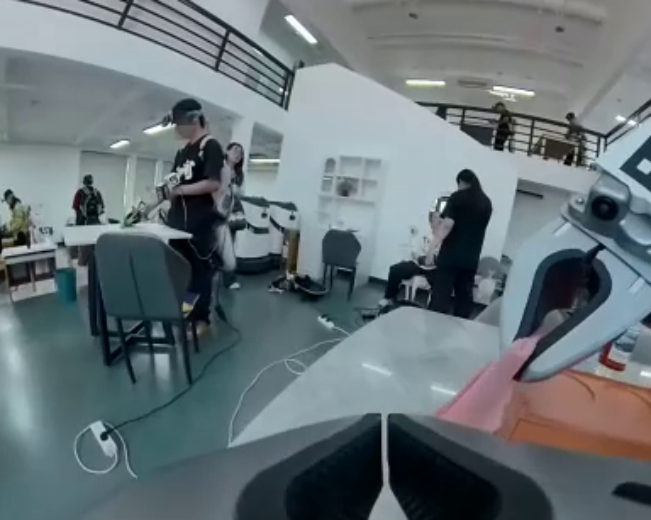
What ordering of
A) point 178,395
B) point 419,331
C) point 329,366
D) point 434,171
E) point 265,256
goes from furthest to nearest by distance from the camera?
point 265,256, point 434,171, point 178,395, point 419,331, point 329,366

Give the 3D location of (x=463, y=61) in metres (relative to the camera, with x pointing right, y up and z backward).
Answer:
(3.184, 5.184, -5.092)

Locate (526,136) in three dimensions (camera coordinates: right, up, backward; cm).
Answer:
(367.5, 252.4, -375.9)

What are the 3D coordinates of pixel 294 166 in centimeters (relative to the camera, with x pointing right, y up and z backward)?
(-55.8, 158.6, -436.5)

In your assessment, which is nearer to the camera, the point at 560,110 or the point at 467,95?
the point at 560,110

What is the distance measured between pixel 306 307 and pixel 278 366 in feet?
3.547

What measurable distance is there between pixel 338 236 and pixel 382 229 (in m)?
1.178

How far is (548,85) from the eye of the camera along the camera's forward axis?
4.111m

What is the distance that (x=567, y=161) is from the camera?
11.209 ft

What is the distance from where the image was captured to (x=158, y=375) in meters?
1.347

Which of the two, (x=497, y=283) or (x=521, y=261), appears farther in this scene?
(x=497, y=283)

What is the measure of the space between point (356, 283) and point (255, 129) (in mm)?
3195

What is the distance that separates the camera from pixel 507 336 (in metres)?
0.123

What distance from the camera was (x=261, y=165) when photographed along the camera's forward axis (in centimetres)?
523.9

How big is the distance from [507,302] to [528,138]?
578.3 centimetres

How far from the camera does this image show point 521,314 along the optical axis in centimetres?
12.4

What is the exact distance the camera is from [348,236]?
2854 millimetres

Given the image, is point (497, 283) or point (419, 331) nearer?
point (419, 331)

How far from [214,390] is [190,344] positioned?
526mm

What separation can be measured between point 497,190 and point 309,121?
3.193 meters

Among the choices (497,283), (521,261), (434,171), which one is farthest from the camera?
(434,171)

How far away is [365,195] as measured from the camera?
12.516ft

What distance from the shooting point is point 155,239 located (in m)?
0.980
